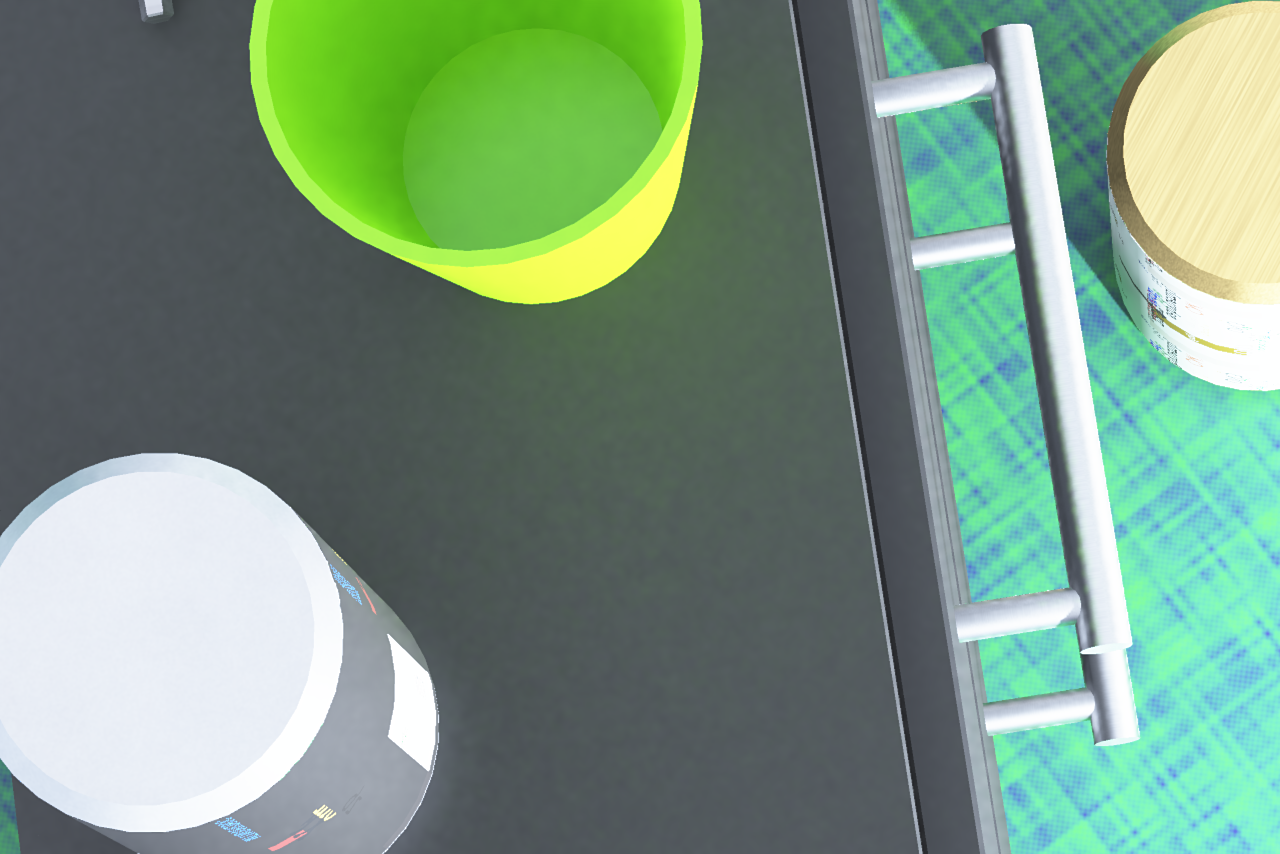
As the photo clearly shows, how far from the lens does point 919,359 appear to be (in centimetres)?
111.3

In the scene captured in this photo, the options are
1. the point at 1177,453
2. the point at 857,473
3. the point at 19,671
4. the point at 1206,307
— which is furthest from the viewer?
the point at 1177,453

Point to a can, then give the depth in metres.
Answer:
[205,669], 0.864 metres

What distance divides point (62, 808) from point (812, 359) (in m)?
0.20

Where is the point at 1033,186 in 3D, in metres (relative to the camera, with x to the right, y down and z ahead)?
(0.083, -0.051, 1.069)

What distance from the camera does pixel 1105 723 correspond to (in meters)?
1.19

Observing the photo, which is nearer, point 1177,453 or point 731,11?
point 731,11

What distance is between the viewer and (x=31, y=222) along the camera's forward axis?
101.1 cm

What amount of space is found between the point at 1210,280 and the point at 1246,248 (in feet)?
0.04

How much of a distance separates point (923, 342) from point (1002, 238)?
4.6 centimetres

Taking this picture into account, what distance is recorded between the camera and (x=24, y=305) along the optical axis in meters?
1.01

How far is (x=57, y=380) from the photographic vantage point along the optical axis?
100.4cm

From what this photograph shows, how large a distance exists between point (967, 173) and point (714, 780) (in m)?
0.37

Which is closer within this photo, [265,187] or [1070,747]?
[265,187]

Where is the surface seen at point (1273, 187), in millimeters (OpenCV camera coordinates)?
(149, -56, 1190)

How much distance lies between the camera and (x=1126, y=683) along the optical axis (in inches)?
47.09

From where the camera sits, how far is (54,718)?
0.86 m

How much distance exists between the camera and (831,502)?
3.223 ft
